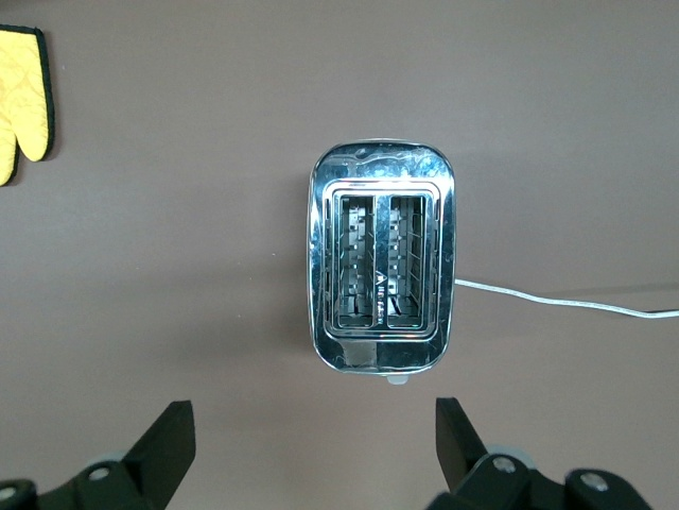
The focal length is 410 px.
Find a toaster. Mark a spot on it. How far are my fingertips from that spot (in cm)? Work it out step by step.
Where the fingertips would meet: pixel (315, 406), depth ~ 16.4 cm
Toaster: pixel (383, 271), depth ~ 42.1 cm
Ahead = object depth - fingertip depth = 42.1 - 16.4 = 25.7 cm
Right of the fingertips ~ 5.3 cm
Down from the fingertips ~ -4.5 cm
Distance = sqrt(ahead**2 + right**2 + down**2) = sqrt(25.7**2 + 5.3**2 + (-4.5)**2) = 26.6 cm
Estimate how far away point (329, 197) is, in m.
0.415
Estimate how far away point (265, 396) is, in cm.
63.1
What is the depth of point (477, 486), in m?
0.098
